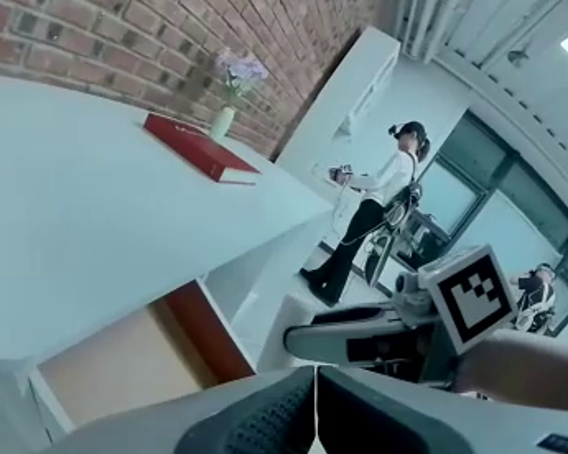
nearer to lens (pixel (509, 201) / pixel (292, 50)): pixel (292, 50)
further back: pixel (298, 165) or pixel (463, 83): pixel (463, 83)
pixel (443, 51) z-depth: 2.40 metres
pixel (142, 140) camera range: 0.49 metres
